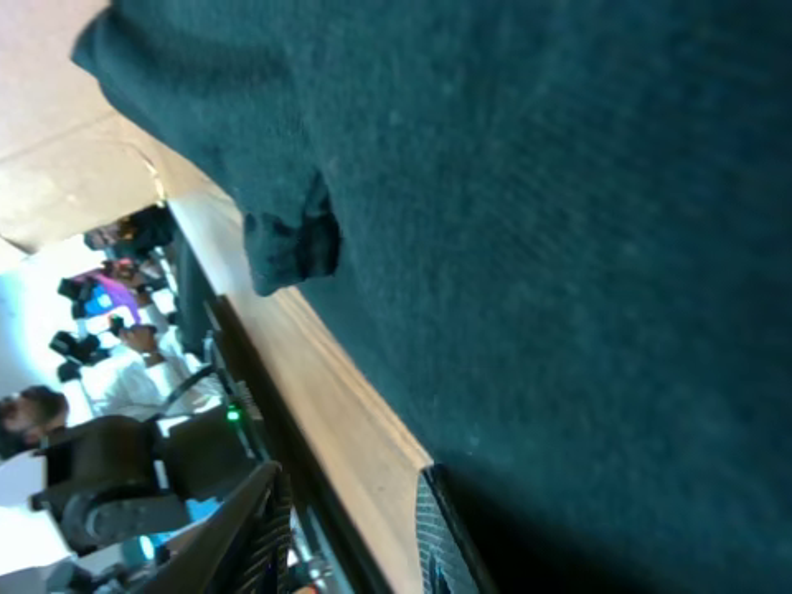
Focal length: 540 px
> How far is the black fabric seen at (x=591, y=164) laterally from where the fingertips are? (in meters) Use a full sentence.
The lateral offset of the black fabric seen at (x=591, y=164) from the gripper fingertips is 0.023 meters to the right.
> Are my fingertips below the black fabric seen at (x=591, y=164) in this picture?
Yes.
